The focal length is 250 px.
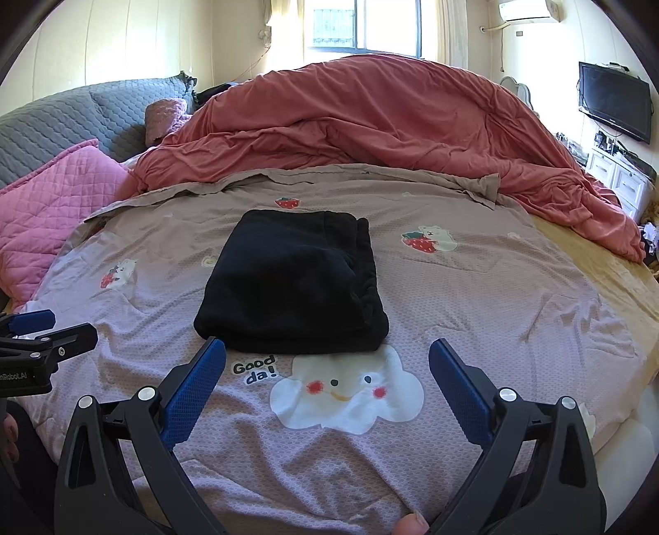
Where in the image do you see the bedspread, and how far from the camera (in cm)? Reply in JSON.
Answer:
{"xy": [474, 313], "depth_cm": 27.5}

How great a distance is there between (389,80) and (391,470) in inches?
34.35

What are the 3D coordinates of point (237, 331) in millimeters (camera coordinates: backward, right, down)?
(-238, -91, 61)

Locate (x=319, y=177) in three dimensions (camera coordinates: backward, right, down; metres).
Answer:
(-0.627, -0.020, -0.242)

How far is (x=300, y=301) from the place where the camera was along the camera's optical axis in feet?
0.830

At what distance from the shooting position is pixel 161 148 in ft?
2.128

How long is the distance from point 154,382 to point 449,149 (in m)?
0.819

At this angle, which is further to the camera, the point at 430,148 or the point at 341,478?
the point at 430,148

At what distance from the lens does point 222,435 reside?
172 millimetres

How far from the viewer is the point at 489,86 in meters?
0.563

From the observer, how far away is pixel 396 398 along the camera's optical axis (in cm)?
20.0

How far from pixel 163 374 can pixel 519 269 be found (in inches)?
20.73

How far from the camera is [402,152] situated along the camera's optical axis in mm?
612

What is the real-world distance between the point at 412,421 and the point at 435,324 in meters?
0.121

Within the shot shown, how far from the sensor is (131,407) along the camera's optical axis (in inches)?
2.10

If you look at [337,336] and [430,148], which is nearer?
[337,336]

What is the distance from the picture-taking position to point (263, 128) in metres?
0.639

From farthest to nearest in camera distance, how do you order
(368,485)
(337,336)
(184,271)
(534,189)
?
(534,189)
(184,271)
(337,336)
(368,485)
